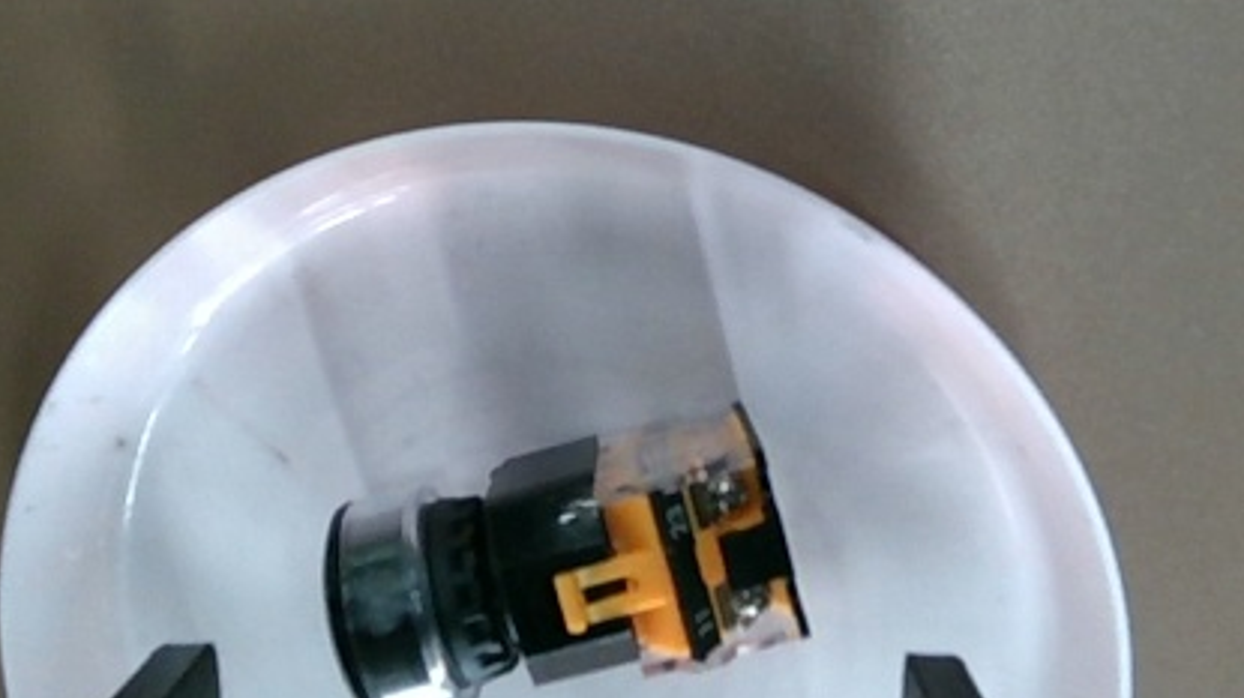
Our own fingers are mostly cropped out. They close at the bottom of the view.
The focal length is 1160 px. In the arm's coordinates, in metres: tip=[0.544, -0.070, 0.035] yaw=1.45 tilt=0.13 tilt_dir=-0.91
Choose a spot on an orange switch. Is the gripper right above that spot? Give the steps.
Orange switch: pixel (586, 579)
Going straight down, the gripper lands at: (574, 675)
Offset right in the picture: about 0.002 m
Offset up in the picture: about 0.015 m
Picture right, in the arm's axes = (cos(yaw), sin(yaw)) = (cos(1.45), sin(1.45)) = (0.121, 0.993)
Picture up, in the arm's axes = (-sin(yaw), cos(yaw)) = (-0.993, 0.121)
Move = offset right * picture right + offset up * picture up = 0.002 * (0.121, 0.993) + 0.015 * (-0.993, 0.121) = (-0.015, 0.004) m
Target = tip + move = (0.544, -0.070) + (-0.015, 0.004) = (0.529, -0.066) m
Distance to move = sqrt((-0.015)^2 + 0.004^2) = 0.016 m
Lined up (within 0.02 m)? 0.016 < 0.02, so yes
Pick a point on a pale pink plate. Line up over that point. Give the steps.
Pale pink plate: pixel (580, 208)
Going straight down, the gripper lands at: (574, 675)
Offset right in the picture: about -0.003 m
Offset up in the picture: about 0.062 m
Picture right, in the arm's axes = (cos(yaw), sin(yaw)) = (cos(1.45), sin(1.45)) = (0.121, 0.993)
Picture up, in the arm's axes = (-sin(yaw), cos(yaw)) = (-0.993, 0.121)
Move = offset right * picture right + offset up * picture up = -0.003 * (0.121, 0.993) + 0.062 * (-0.993, 0.121) = (-0.062, 0.005) m
Target = tip + move = (0.544, -0.070) + (-0.062, 0.005) = (0.482, -0.065) m
Distance to move = sqrt((-0.062)^2 + 0.005^2) = 0.062 m
Lined up before the move (within 0.02 m)? 0.062 >= 0.02, so no
